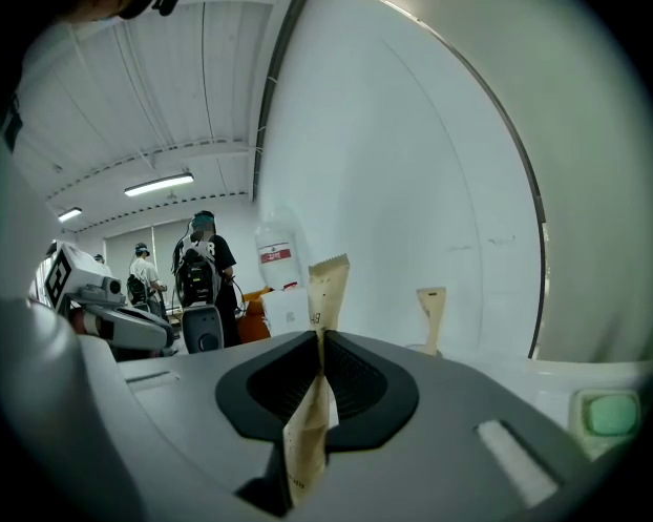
**I'd like the distance from the camera to the point at (259, 171).**
2414 millimeters

**Camera-to-point at (261, 136) range?**
1729 millimeters

**What's the z-distance of the point at (397, 284) from the camera?**
368 millimeters

**How far is it from the point at (211, 195) over to the point at (463, 266)?**
4619 millimeters

**What distance separates the point at (397, 284) from the point at (336, 136)?**
510 millimeters

**So how far away from us is the point at (211, 195) in this picture?**
3243 millimeters

